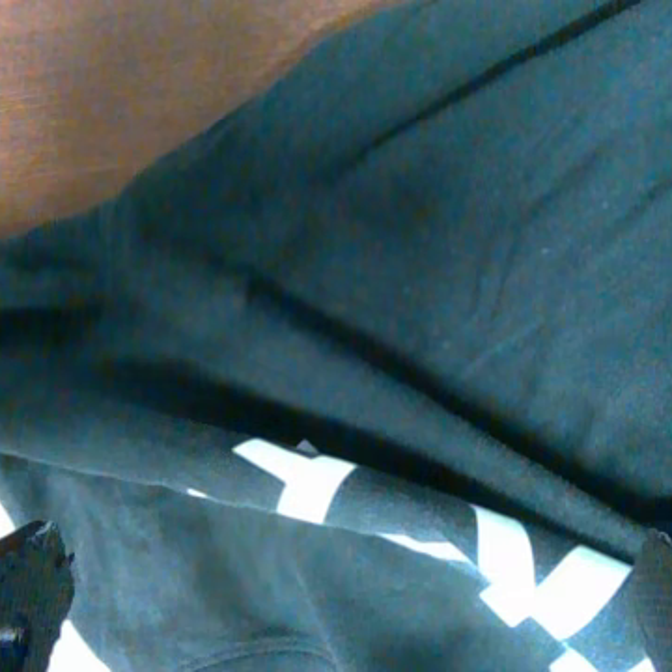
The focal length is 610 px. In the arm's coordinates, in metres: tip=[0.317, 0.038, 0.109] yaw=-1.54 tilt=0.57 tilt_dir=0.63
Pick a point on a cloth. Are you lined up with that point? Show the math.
Cloth: pixel (508, 310)
Where the gripper would land: (473, 447)
Offset right in the image ≈ 0.012 m
Offset up in the image ≈ 0.048 m
Image right, in the arm's axes = (cos(yaw), sin(yaw)) = (cos(-1.54), sin(-1.54)) = (0.031, -1.000)
Image up, in the arm's axes = (-sin(yaw), cos(yaw)) = (1.000, 0.031)
Move = offset right × image right + offset up × image up = 0.012 × (0.031, -1.000) + 0.048 × (1.000, 0.031) = (0.048, -0.011) m
Goal = tip + move = (0.317, 0.038) + (0.048, -0.011) = (0.365, 0.027) m
Length of the move = √(0.048² + (-0.011)²) = 0.049 m
Lined up (within 0.02 m)? 0.049 ≥ 0.02, so no
